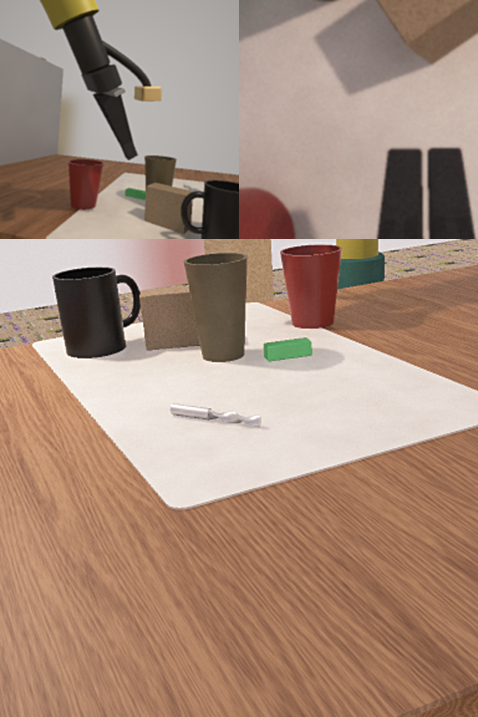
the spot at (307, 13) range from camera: 0.238 m
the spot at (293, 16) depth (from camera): 0.241 m
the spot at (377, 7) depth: 0.225 m
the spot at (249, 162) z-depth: 0.249 m
